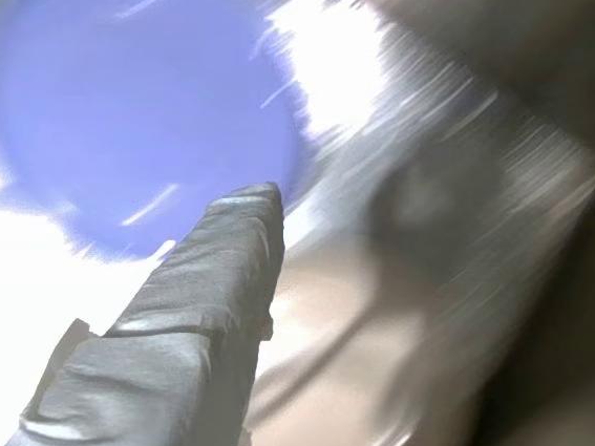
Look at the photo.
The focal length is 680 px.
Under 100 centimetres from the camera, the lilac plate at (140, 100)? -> Yes
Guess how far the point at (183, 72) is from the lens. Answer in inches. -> 17.8 inches
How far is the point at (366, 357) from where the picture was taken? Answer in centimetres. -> 45.2 centimetres
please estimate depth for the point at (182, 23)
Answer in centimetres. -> 45.2 centimetres
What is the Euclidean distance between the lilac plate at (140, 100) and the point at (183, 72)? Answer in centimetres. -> 3.1 centimetres
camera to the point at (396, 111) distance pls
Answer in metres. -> 0.466 metres
